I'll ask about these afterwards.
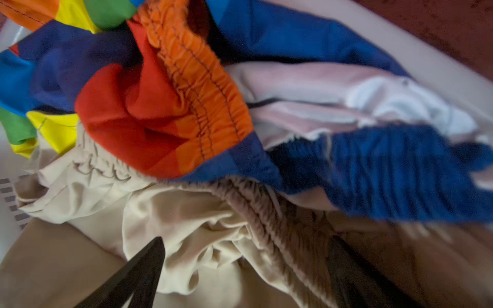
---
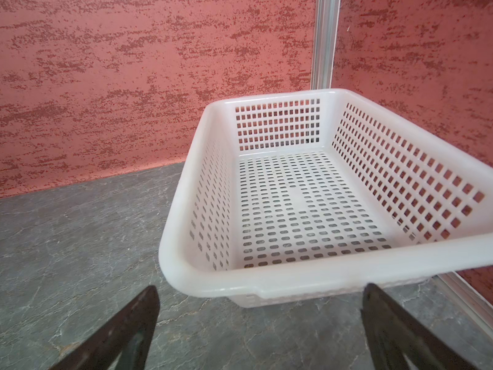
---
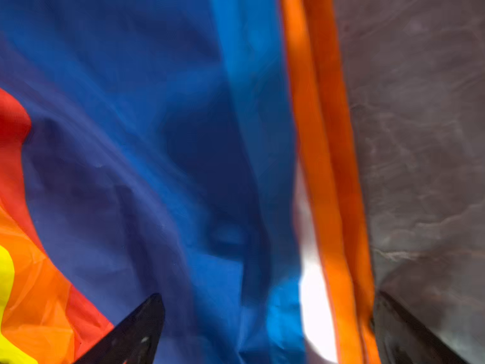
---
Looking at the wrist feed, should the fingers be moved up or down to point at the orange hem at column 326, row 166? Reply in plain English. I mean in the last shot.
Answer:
In the camera picture, the jaws need to travel toward the orange hem at column 326, row 166 by going up.
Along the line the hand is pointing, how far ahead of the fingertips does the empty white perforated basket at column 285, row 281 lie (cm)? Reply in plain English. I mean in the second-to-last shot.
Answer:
For the fingertips to be even with the empty white perforated basket at column 285, row 281, the arm must advance 1.5 cm.
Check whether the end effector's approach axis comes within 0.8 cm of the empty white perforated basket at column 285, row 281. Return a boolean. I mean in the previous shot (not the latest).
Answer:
false
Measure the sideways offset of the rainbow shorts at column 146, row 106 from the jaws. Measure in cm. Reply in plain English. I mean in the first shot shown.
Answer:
The horizontal offset in the image from the tool tip to the rainbow shorts at column 146, row 106 is 4.4 cm left.
